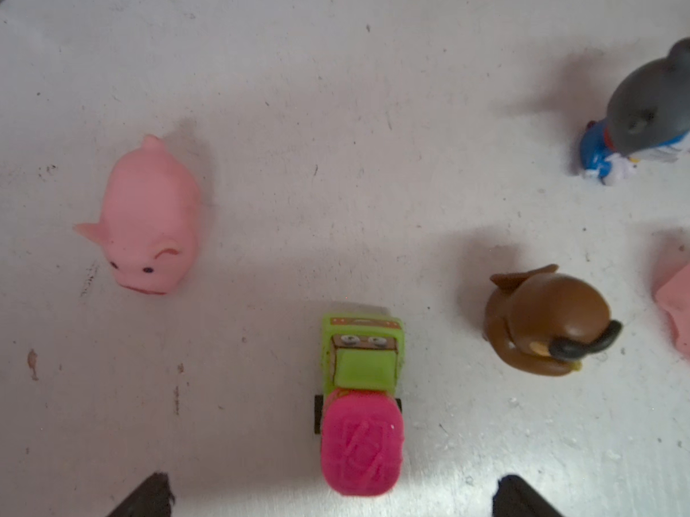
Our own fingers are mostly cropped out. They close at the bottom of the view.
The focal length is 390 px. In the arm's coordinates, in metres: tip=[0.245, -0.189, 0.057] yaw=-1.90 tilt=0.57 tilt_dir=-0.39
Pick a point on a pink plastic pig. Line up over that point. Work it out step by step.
Pink plastic pig: at (150, 221)
Spot straight below the gripper: (328, 468)
Offset right in the picture ≈ -0.058 m
Offset up in the picture ≈ 0.072 m
Picture right, in the arm's axes = (cos(yaw), sin(yaw)) = (cos(-1.90), sin(-1.90)) = (-0.323, -0.946)
Picture up, in the arm's axes = (-sin(yaw), cos(yaw)) = (0.946, -0.323)
Move = offset right · picture right + offset up · picture up = -0.058 · (-0.323, -0.946) + 0.072 · (0.946, -0.323) = (0.087, 0.032) m
New position = tip + move = (0.245, -0.189) + (0.087, 0.032) = (0.332, -0.157) m
Distance to move = √(0.087² + 0.032²) = 0.093 m
Lined up to begin with (within 0.02 m)? 0.093 ≥ 0.02, so no
